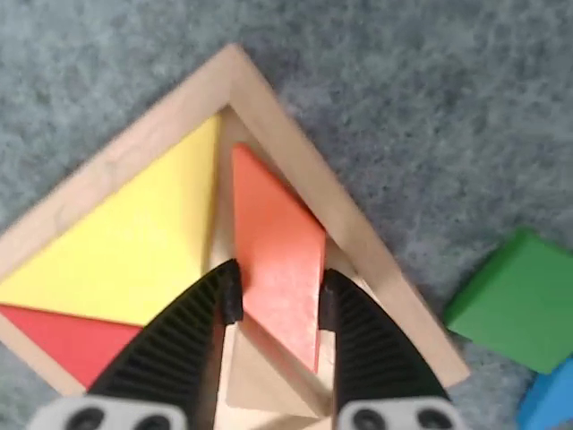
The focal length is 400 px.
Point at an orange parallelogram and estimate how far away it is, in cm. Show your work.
Position in the image: (273, 243)
Endpoints: (238, 259), (324, 256)
Apparent span = √((324 - 238)² + (259 - 256)²) = 86 px
Physical span ≈ 2.5 cm
Depth = focal length · physical span / apparent span = 400 · 2.5 / 86 = 11.6 cm
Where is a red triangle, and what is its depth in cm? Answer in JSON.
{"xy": [63, 344], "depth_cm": 13.3}
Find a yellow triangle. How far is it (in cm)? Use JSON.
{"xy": [135, 252], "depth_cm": 11.9}
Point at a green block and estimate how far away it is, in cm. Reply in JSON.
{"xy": [519, 305], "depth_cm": 11.7}
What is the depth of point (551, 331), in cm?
11.9
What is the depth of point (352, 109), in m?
0.107
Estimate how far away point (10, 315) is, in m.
0.130
